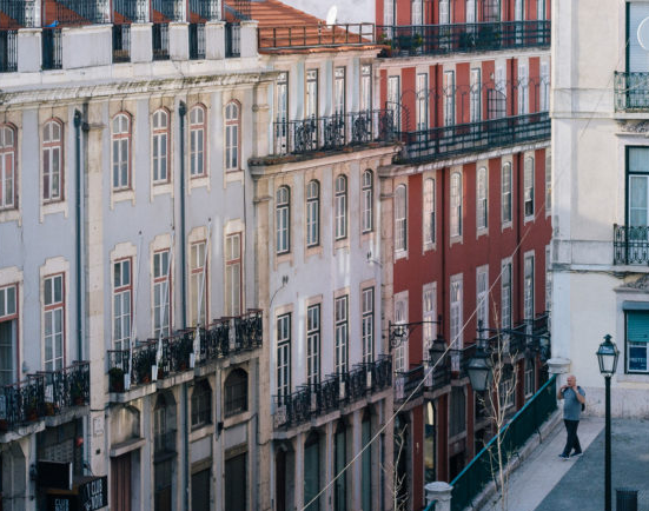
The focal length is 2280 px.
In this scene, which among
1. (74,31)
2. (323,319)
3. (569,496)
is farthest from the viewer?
(323,319)

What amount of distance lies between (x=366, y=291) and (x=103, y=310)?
17144mm

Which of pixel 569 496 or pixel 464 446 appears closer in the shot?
pixel 569 496

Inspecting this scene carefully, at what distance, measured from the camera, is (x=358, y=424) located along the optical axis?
224ft

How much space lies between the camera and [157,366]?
55.9m

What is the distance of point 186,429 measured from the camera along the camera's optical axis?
191 ft

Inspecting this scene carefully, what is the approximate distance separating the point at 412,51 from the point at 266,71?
446 inches

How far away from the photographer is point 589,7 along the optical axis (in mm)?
48614

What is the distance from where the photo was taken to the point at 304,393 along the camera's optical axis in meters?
64.3

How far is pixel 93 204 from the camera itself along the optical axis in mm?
53458

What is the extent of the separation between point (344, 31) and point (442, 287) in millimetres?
10736

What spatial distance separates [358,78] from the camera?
6866 centimetres

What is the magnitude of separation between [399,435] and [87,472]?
1877 cm

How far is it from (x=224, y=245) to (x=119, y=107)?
287 inches

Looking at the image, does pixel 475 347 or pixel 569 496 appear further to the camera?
pixel 475 347

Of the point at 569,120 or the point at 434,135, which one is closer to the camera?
the point at 569,120

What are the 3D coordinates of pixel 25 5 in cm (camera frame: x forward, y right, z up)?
(5123, -676, 566)

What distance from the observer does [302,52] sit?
64247 mm

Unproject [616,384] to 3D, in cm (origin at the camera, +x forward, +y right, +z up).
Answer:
(4905, 621, -274)

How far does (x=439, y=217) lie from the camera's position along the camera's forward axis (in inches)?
2935

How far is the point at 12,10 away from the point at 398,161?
71.7 ft

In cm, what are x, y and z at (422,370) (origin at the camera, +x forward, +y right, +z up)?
(7252, 308, -362)

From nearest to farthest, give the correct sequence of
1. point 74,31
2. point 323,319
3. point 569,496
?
point 569,496, point 74,31, point 323,319
